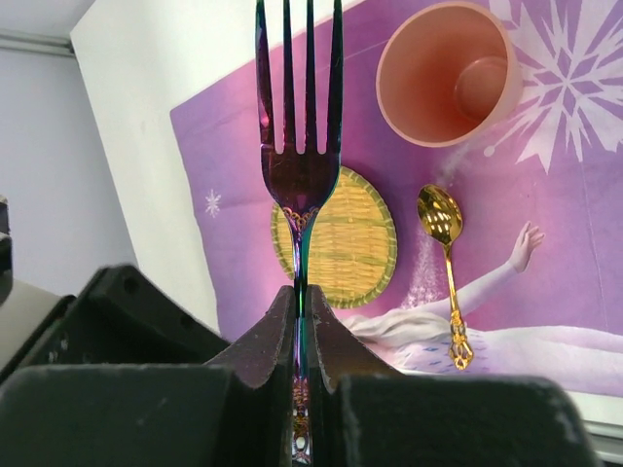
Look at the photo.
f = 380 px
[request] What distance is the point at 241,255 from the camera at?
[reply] About 585mm
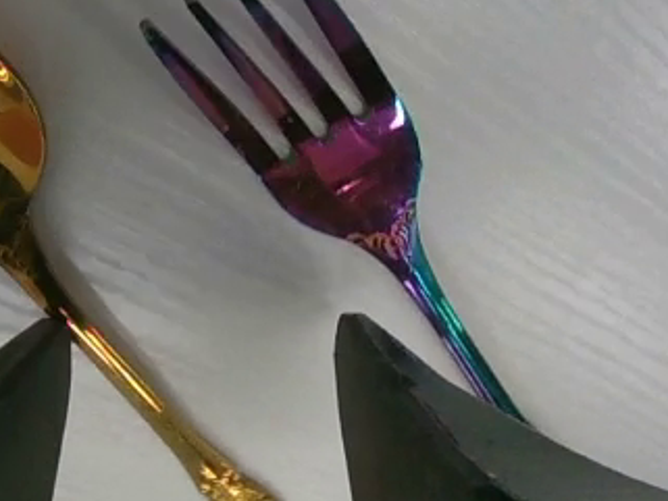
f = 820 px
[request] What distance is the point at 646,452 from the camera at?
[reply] About 209mm
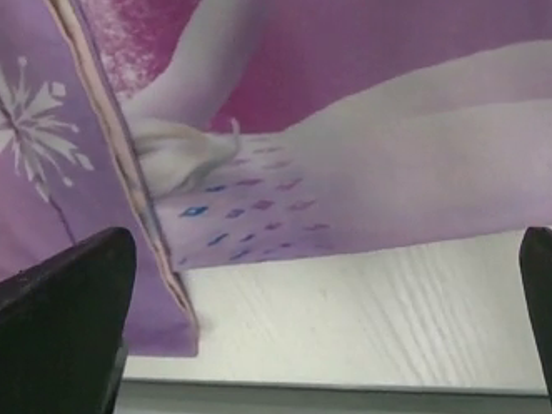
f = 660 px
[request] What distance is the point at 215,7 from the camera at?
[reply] About 212mm
